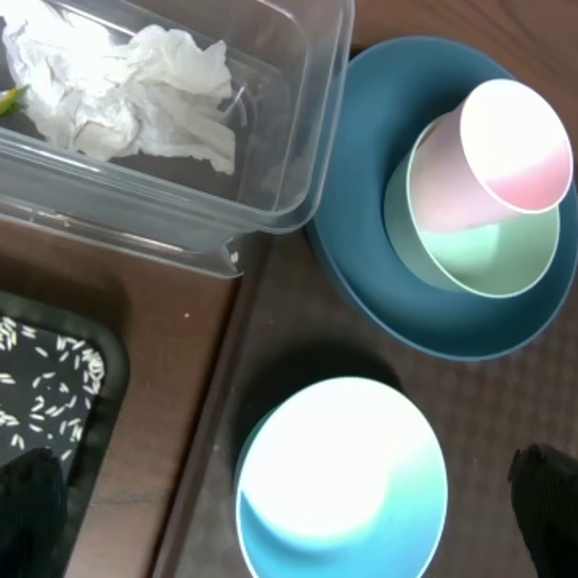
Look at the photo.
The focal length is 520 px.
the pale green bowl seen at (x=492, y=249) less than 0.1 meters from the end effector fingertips No.
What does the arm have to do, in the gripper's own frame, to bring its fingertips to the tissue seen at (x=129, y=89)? Left by 0.081 meters, up by 0.047 meters, forward by 0.216 meters.
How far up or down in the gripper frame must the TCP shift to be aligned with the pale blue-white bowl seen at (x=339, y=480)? Down by 0.165 meters.
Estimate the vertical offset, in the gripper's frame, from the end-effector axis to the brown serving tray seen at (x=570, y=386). Down by 0.166 meters.
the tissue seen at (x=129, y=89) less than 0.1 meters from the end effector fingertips No.
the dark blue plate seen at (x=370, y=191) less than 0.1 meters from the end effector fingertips No.
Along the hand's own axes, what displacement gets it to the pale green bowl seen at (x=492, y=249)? Right by 0.140 meters, down by 0.059 meters, forward by 0.258 meters.
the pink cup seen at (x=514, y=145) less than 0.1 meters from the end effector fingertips No.
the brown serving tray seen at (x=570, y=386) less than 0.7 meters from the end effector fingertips Yes.
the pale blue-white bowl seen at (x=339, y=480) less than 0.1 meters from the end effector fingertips No.
